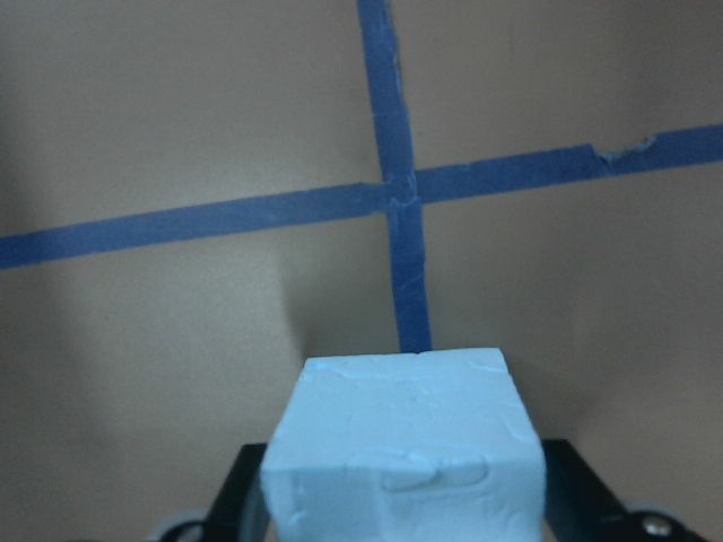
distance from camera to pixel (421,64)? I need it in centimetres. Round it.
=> 14 centimetres.
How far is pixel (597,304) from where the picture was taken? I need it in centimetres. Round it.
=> 15 centimetres.
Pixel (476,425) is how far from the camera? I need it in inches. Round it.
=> 5 inches.
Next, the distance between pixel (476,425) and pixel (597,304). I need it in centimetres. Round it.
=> 6 centimetres.
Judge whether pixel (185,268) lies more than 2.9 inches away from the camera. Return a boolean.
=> True
